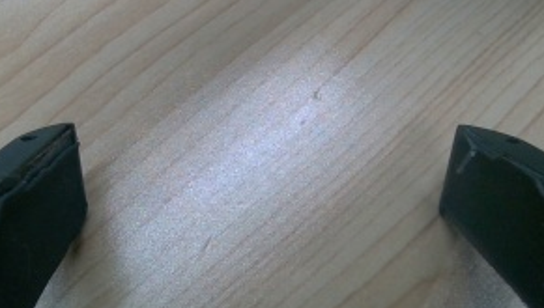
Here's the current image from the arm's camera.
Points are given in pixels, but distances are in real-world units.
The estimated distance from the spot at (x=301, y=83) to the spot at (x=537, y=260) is 2.8 inches.
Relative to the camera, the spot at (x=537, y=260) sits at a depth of 2.6 inches.
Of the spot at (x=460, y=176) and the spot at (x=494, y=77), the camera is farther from the spot at (x=494, y=77).
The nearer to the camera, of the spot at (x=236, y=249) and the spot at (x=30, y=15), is the spot at (x=236, y=249).
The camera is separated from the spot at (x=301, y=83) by 4.6 inches.
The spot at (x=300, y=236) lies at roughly 3.9 inches from the camera.
